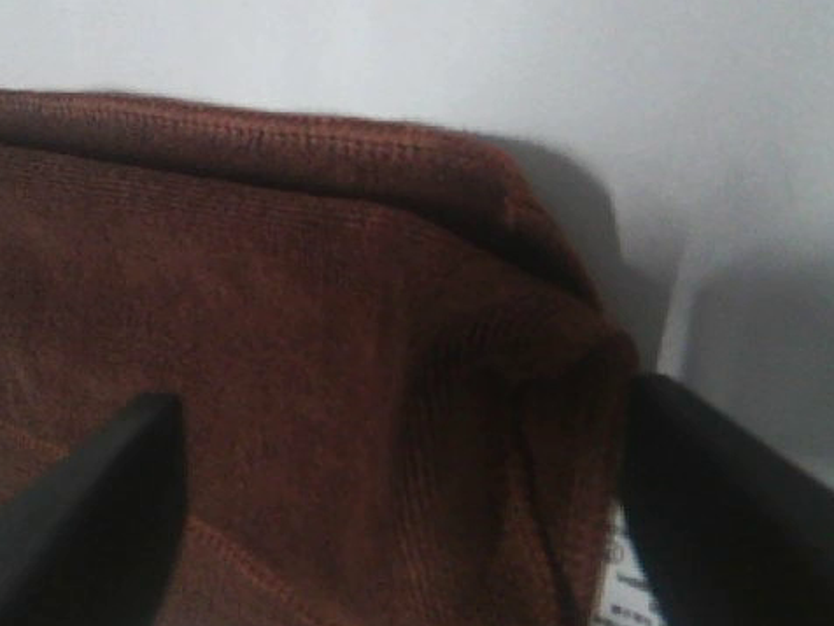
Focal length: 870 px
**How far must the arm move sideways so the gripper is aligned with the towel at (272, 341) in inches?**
Left 1 inch.

